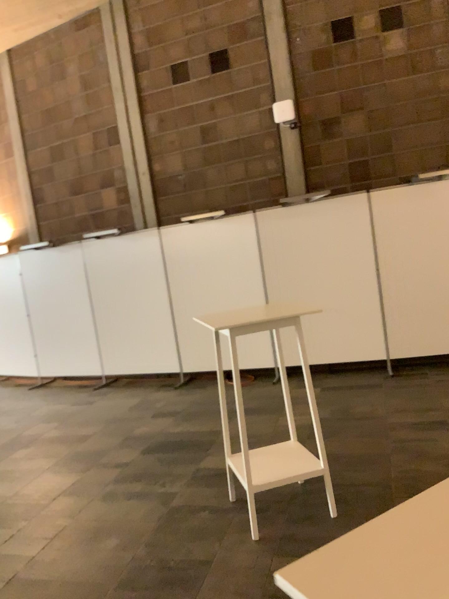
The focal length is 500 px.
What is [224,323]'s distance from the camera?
9.54ft

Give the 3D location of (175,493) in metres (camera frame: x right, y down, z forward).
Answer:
(-0.31, 1.32, 3.30)

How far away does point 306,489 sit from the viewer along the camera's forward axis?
10.3 feet

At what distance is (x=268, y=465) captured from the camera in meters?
2.89

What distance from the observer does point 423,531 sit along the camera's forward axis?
0.62 m

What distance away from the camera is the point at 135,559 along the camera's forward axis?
104 inches

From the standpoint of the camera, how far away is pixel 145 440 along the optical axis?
14.2 feet

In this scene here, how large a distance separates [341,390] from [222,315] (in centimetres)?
232

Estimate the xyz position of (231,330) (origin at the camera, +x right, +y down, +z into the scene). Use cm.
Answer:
(5, 21, 286)

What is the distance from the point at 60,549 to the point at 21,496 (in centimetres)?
92

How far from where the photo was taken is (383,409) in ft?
14.0

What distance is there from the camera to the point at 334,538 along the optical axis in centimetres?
256

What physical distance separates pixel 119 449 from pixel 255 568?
2043 millimetres

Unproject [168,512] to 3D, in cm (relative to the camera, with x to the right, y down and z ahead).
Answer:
(-34, 134, 307)

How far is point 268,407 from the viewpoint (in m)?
4.57

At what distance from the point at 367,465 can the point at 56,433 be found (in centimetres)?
299
